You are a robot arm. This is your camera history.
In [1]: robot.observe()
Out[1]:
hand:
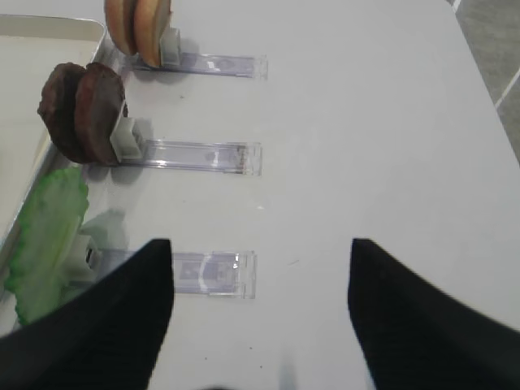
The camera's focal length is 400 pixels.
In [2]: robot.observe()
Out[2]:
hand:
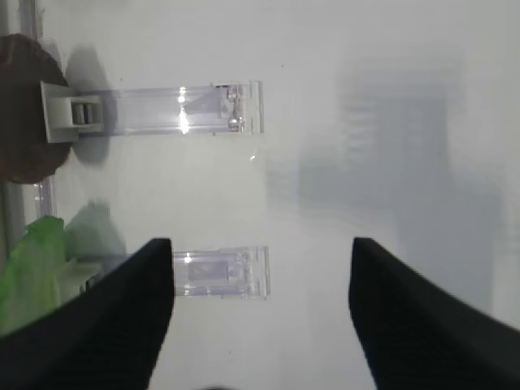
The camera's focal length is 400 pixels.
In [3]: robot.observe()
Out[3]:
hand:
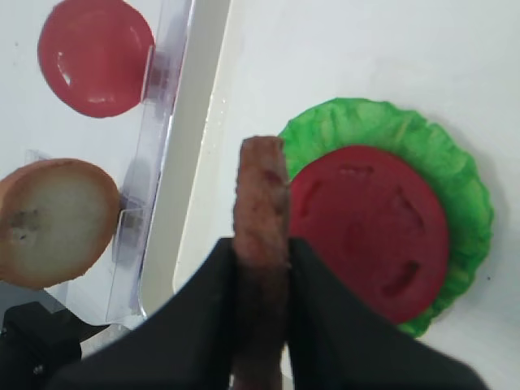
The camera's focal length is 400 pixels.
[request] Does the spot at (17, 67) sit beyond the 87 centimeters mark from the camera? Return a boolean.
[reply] False
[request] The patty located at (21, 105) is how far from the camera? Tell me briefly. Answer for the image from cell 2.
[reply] Close to 23.3 centimeters.
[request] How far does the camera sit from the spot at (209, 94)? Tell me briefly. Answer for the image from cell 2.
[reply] About 29.5 centimeters from the camera.
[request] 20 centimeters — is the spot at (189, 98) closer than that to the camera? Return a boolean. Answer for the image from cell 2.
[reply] False
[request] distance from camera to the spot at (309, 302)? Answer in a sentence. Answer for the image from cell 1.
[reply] It's roughly 32.2 centimeters from the lens.
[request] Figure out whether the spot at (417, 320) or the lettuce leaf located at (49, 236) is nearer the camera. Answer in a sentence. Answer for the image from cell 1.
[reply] The spot at (417, 320) is the nearer one.
